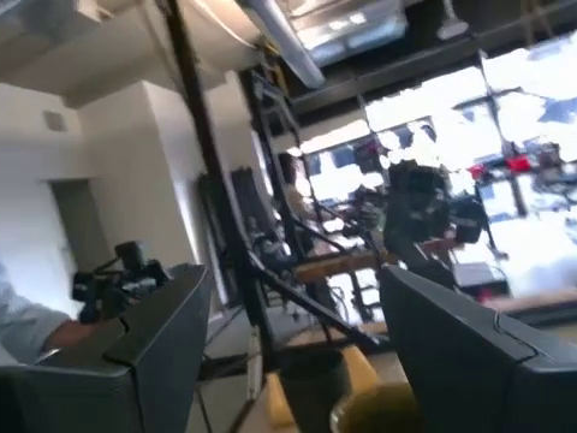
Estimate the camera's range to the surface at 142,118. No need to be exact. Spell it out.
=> fourteen feet
